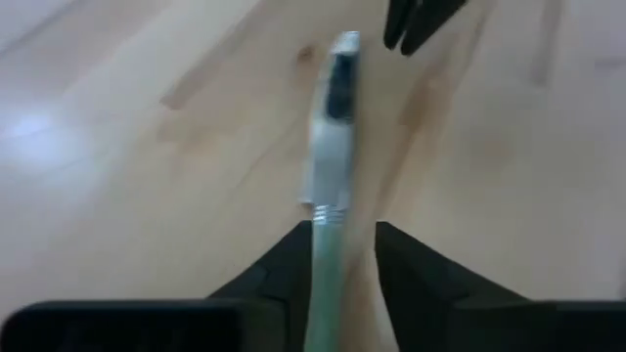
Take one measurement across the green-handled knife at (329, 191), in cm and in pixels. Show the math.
True size ≈ 1.8 cm
Edge pixels: (308, 189), (350, 193)
Apparent size = √((350 - 308)² + (193 - 189)²) = 42 px
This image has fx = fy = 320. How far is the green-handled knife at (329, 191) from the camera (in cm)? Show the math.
Depth = focal length × true size / apparent size = 320 × 1.8 / 42 = 13.7 cm
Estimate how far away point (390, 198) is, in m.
0.14
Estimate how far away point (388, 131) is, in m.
0.16
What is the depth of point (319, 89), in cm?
16.7
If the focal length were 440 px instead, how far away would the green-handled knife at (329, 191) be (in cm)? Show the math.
Depth = focal length × true size / apparent size = 440 × 1.8 / 42 = 18.9 cm
